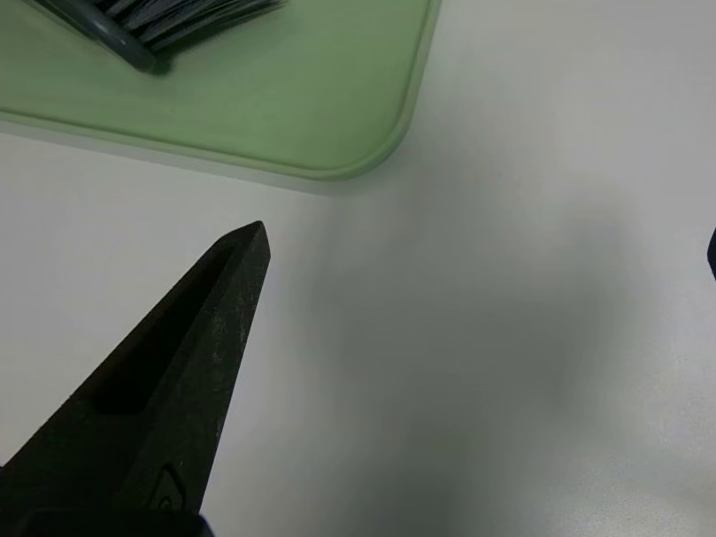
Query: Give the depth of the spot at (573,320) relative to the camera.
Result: About 202 mm.
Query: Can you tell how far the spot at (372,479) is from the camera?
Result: About 214 mm.
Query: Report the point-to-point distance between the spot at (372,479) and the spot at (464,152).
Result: About 130 mm.
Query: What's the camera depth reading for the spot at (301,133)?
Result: About 245 mm.
